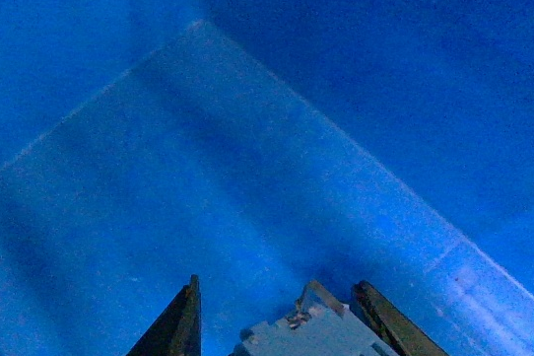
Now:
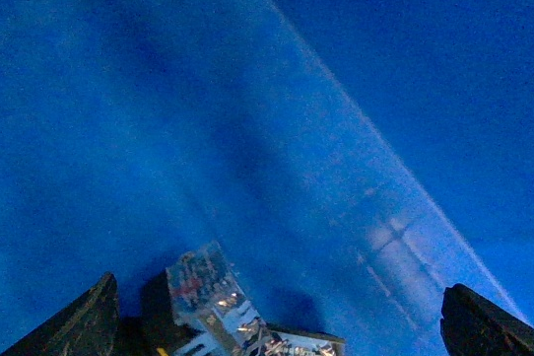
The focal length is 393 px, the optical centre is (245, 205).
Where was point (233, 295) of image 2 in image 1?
moved
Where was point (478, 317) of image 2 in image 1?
on the gripper
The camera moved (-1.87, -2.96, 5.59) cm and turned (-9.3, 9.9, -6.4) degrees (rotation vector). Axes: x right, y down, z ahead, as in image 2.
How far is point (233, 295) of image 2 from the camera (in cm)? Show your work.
In image 1: it moved, so can't triangulate
Depth by eye ≈ 16.0 cm
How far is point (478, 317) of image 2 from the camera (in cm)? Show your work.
In image 1: it moves with the camera, so can't triangulate
Depth by eye ≈ 8.6 cm
